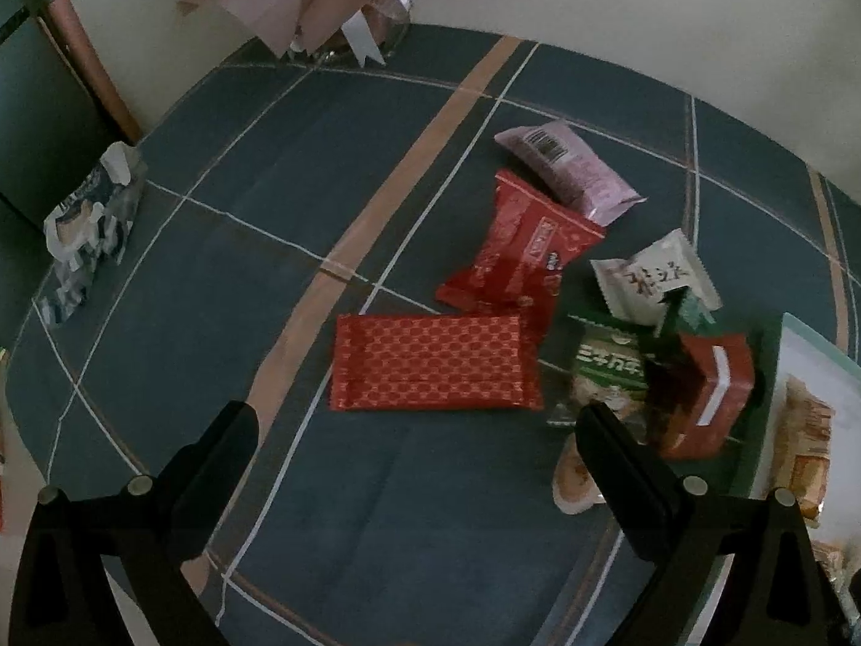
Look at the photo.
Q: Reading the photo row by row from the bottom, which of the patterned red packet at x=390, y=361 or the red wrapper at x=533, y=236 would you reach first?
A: The patterned red packet
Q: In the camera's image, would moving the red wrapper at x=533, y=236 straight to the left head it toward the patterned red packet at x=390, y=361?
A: Yes
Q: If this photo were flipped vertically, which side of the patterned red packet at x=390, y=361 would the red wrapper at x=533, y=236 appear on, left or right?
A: Right
